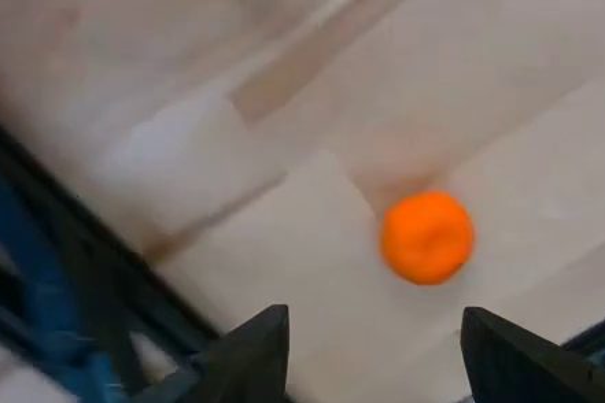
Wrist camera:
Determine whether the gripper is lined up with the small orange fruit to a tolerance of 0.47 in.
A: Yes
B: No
B
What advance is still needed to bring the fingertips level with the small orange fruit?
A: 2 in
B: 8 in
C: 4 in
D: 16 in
C
